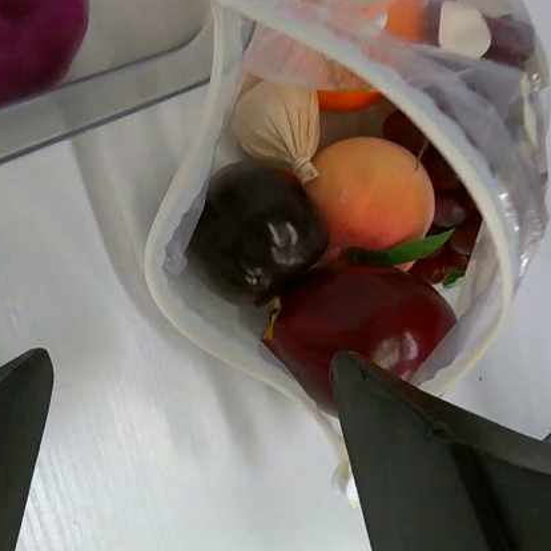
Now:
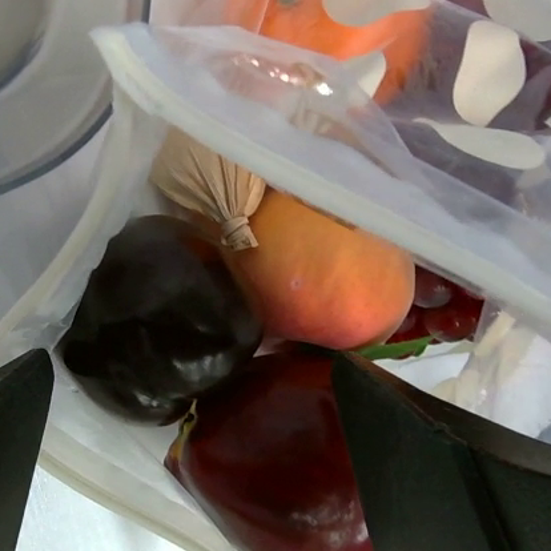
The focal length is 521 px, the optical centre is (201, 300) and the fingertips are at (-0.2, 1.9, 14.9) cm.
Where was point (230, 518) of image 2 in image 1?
[312, 368]
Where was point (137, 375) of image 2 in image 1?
[244, 260]
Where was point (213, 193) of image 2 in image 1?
[284, 140]
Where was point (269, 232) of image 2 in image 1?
[324, 166]
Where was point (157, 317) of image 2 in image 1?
[258, 218]
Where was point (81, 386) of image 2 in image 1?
[202, 273]
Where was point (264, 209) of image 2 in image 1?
[319, 153]
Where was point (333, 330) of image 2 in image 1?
[374, 231]
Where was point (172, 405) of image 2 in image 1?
[269, 281]
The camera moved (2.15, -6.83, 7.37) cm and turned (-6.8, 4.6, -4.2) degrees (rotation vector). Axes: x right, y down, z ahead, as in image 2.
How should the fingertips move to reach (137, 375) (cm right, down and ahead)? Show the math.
Match in image 1: (244, 260)
Lens distortion: small
Without the rotation = (244, 260) rotated by (6.8, -4.6, 4.2) degrees = (208, 199)
Disparity in y = 199 - 375 = -176 px
Pixels from centre = 199 - 300 = -101 px
Depth = (focal length * move down - pixels from centre * move ahead) / disparity = (521 * (-6.83) - (-101) * 7.37) / (-176) = (-3558.43 - (-744.37)) / (-176) = -2814.06 / (-176) = 16.0 cm
Right of the camera = (x - centre x) * depth / focal length = (137 - 201) * 16.0 / 521 = -2.0 cm
Down from the camera = (y - centre y) * depth / focal length = (375 - 300) * 16.0 / 521 = 2.3 cm
Offset = (right, down, depth) - fingertips = (-2.0, 2.3, 16.0) - (-0.2, 1.9, 14.9) = (-1.8, 0.4, 1.1) cm
Would the fingertips close on that exact spot? maybe
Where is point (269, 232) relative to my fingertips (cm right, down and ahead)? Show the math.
Match in image 1: (324, 166)
Lens distortion: small
Without the rotation = (324, 166) rotated by (6.8, -4.6, 4.2) degrees = (296, 109)
Disparity in y = 109 - 232 = -123 px
Pixels from centre = 109 - 300 = -191 px
Depth = (focal length * move down - pixels from centre * move ahead) / disparity = (521 * (-6.83) - (-191) * 7.37) / (-123) = (-3558.43 - (-1407.67)) / (-123) = -2150.76 / (-123) = 17.5 cm
Right of the camera = (x - centre x) * depth / focal length = (269 - 201) * 17.5 / 521 = 2.3 cm
Down from the camera = (y - centre y) * depth / focal length = (232 - 300) * 17.5 / 521 = -2.3 cm
Offset = (right, down, depth) - fingertips = (2.3, -2.3, 17.5) - (-0.2, 1.9, 14.9) = (2.5, -4.2, 2.6) cm
Would the fingertips close on that exact spot? no
